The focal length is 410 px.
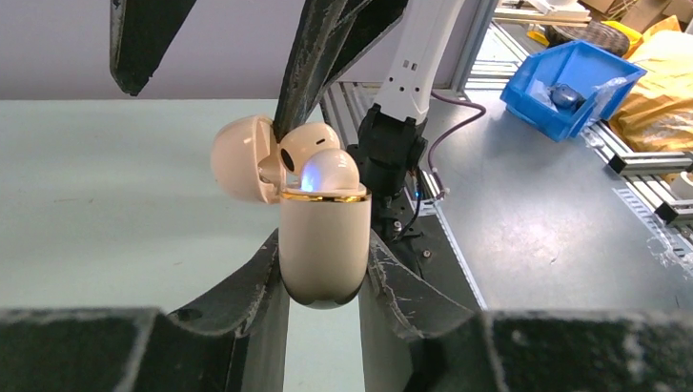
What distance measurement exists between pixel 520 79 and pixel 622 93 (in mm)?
202

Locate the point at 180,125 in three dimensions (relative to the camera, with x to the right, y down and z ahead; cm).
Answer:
(-28.2, -12.0, 68.4)

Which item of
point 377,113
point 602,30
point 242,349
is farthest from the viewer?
point 602,30

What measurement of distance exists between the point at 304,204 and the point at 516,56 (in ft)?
3.671

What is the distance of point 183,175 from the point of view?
60.2 centimetres

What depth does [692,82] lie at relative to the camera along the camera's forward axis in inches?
42.33

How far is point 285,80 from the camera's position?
0.120 m

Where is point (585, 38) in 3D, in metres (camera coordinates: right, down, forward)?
(0.779, -0.513, 1.341)

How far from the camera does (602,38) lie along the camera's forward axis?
1.414 m

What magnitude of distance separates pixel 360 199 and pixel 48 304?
19.34 inches

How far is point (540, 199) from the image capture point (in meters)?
0.673

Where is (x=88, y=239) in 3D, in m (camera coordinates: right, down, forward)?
(-0.325, 0.055, 0.502)

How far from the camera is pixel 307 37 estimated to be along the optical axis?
0.115 meters

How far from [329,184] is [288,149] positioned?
0.097 ft

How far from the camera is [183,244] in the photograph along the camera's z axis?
0.519 metres

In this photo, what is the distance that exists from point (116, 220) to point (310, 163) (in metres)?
0.523

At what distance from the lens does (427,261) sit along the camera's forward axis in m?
0.550

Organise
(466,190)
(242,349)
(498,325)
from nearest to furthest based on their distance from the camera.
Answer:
(498,325)
(242,349)
(466,190)

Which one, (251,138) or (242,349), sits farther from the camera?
(251,138)

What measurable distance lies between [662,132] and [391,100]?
3.144 ft

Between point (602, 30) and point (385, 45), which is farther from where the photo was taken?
point (602, 30)

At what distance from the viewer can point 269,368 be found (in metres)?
0.087
